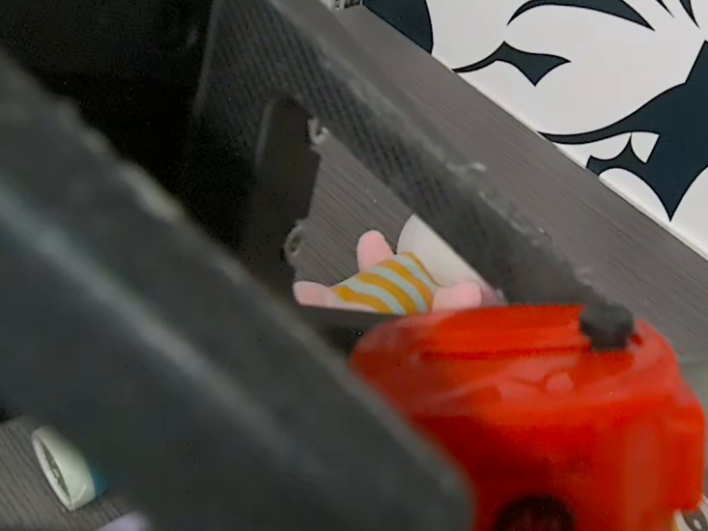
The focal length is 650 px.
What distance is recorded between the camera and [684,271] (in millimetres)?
595

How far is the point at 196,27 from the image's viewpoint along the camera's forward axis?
0.357 feet

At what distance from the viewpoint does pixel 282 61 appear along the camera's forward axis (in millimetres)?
102

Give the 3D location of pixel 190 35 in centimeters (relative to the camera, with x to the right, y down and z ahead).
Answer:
(-2.4, -3.3, 10.9)

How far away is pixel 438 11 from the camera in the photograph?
78.0cm

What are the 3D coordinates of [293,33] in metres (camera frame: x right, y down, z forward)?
(-0.008, -0.032, 0.100)

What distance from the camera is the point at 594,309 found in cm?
6.8

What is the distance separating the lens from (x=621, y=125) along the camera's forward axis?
0.645 metres

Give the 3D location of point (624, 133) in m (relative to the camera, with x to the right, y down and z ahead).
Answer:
(0.288, -0.132, 0.646)

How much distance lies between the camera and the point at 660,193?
640mm

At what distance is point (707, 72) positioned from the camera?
54.9 cm

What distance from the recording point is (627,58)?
0.609 m
